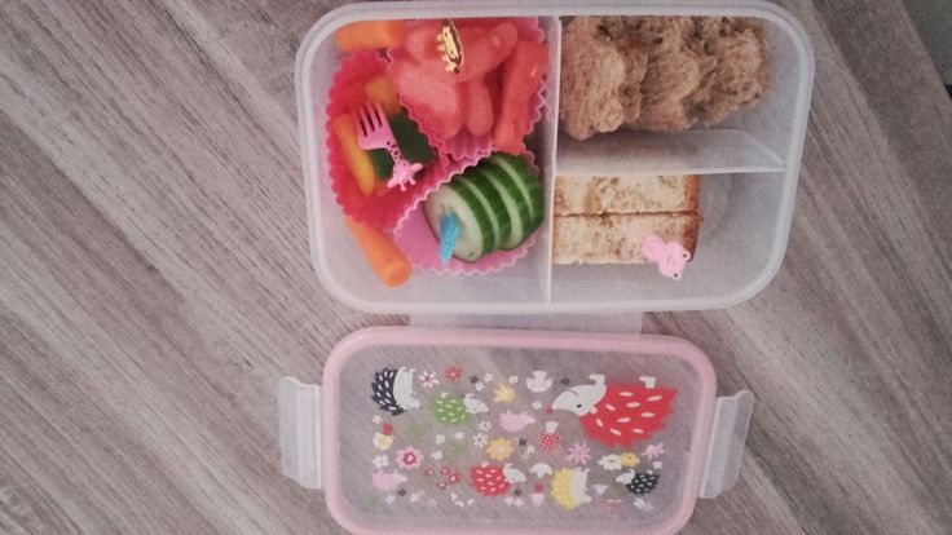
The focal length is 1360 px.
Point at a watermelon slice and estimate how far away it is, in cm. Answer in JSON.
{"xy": [519, 93], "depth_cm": 53.4}
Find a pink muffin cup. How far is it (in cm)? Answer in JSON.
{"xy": [336, 157], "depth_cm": 55.1}
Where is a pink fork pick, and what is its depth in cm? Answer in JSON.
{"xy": [384, 140], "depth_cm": 53.5}
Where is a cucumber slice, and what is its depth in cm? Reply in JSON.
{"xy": [508, 200], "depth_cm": 54.4}
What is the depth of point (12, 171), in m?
0.58
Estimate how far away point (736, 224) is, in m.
0.59
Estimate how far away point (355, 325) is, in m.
0.62
